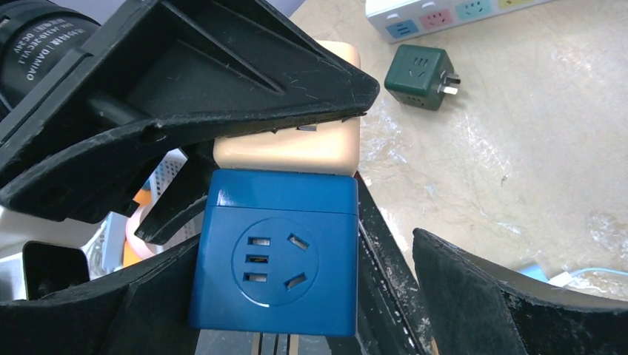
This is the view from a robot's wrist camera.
To be in line with the blue cube socket, the fingertips should slide 0.013 m to the left.
Ignoring sideways offset, the beige adapter near (317, 148) is ahead of the fingertips along the gripper's pointing direction by 0.009 m.
The lateral correction needed for the white adapter near (404, 18) is to the right.
Relative to the jaws, the side-to-side position of the beige adapter near (317, 148) is 0.001 m to the right.
Measured along the approach axis, the fingertips are short of the white adapter near (404, 18) by 0.325 m.
